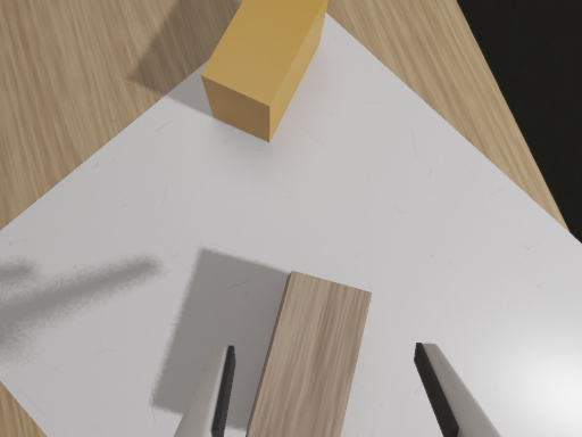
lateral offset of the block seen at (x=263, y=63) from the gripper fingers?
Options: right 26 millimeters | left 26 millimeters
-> left 26 millimeters
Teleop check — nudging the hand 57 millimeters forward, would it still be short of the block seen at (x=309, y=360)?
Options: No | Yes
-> No
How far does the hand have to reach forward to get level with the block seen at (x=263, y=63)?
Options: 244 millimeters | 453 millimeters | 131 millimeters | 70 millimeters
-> 131 millimeters
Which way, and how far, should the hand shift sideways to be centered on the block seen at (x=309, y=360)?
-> Left 2 millimeters.
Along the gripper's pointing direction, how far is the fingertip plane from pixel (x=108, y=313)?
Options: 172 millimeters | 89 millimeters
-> 89 millimeters
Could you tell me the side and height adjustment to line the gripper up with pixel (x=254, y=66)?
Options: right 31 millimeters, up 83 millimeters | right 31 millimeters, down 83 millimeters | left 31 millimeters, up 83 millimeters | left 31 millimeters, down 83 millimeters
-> left 31 millimeters, up 83 millimeters
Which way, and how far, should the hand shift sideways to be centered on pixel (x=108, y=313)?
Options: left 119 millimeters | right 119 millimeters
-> left 119 millimeters
